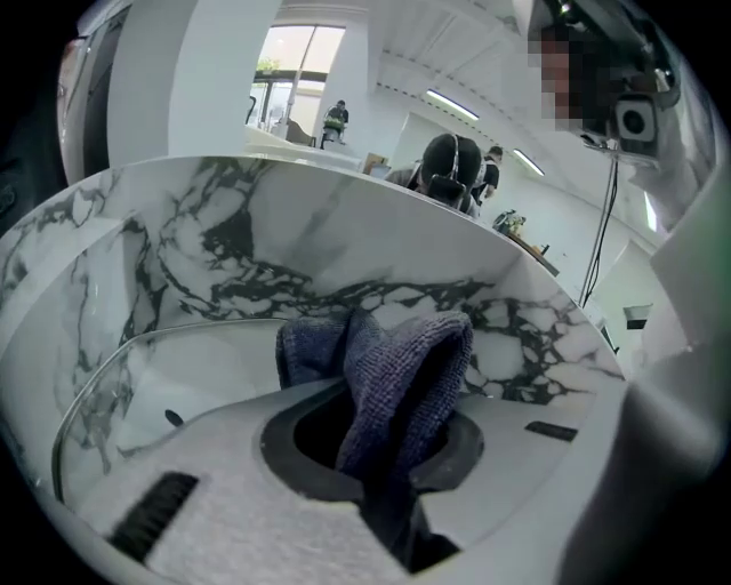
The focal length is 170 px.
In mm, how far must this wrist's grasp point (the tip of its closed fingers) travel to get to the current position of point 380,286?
60

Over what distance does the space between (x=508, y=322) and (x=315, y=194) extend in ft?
0.519

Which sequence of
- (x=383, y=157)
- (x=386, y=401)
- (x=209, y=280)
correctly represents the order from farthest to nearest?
(x=383, y=157), (x=209, y=280), (x=386, y=401)

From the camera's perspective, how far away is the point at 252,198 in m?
0.083

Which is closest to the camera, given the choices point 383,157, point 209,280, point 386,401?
point 386,401

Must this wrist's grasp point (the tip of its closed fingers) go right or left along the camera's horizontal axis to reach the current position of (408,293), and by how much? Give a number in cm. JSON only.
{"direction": "right", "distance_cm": 2.6}

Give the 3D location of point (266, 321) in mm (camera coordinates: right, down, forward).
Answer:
(-97, 30, 157)

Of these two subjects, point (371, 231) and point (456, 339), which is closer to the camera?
point (456, 339)

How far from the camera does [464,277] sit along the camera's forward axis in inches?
4.82

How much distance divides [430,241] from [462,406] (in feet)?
0.311

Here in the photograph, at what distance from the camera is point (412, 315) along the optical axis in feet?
0.498

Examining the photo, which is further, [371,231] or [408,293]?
[408,293]

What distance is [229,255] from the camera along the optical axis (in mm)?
107

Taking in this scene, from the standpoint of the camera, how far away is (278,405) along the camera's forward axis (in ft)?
0.221

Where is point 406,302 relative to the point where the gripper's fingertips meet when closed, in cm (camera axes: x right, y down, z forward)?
(2.6, -4.4, 3.0)

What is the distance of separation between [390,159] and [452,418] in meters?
5.203

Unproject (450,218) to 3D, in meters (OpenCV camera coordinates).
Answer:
(0.052, -0.044, 0.093)

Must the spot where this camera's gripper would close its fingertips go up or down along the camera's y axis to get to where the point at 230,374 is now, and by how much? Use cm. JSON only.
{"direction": "down", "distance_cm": 2.4}

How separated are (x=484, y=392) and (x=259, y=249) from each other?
0.660 feet

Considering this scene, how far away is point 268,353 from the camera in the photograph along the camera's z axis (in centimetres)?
15.4

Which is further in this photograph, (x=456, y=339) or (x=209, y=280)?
(x=209, y=280)

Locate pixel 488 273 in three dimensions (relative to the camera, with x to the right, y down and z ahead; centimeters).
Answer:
(9.9, -1.4, 12.0)

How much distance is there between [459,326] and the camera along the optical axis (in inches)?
2.73

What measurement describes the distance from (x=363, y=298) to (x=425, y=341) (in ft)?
0.248

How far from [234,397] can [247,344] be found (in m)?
0.053

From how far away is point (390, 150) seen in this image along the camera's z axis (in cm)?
369.6

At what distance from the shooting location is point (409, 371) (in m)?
0.067
